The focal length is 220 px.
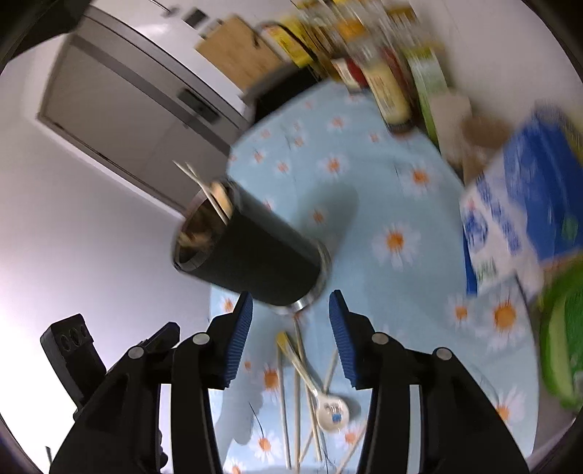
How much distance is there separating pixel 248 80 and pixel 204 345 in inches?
46.32

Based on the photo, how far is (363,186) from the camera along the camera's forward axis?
12.35 inches

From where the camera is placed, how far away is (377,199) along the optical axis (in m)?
0.290

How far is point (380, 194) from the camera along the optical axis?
289mm

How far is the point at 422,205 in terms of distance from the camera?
9.56 inches

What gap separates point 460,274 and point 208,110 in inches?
50.59

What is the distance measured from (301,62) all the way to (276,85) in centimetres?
16.8

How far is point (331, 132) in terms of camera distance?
16.52 inches

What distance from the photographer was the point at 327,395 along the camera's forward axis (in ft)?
0.685

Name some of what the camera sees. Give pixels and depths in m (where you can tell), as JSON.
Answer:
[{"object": "white ceramic spoon", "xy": [331, 410], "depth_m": 0.199}, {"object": "blue-and-white bag", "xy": [517, 218]}]

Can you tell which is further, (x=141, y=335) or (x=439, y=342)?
(x=141, y=335)

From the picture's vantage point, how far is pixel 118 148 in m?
1.073

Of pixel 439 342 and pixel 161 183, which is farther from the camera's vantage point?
pixel 161 183

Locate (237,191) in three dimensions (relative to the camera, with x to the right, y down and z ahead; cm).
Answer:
(-4.7, -4.7, 19.9)

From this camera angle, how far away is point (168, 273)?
4.709 ft

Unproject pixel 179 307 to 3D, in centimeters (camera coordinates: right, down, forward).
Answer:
(-77.6, 46.2, 140.1)

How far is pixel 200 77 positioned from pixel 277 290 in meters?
1.159
